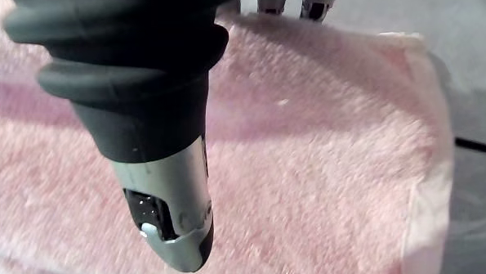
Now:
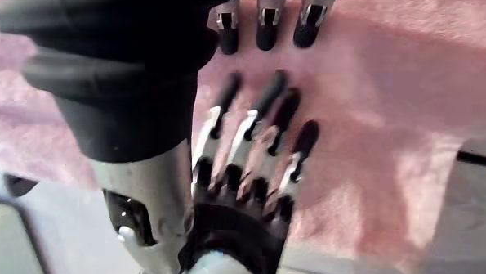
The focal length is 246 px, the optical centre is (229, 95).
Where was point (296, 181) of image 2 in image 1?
moved
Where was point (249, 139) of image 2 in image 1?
moved
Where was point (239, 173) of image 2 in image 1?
moved
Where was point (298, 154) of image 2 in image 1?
moved
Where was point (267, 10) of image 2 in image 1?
on the gripper
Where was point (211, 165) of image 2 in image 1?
moved
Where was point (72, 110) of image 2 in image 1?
on the gripper
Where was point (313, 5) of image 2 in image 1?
on the gripper
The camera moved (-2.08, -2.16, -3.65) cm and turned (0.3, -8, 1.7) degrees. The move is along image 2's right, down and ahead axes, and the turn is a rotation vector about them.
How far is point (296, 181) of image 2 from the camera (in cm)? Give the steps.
In image 1: it moved, so can't triangulate
Estimated depth ~ 18.2 cm
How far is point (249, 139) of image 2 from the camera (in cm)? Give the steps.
In image 1: it moved, so can't triangulate
Estimated depth ~ 18.5 cm
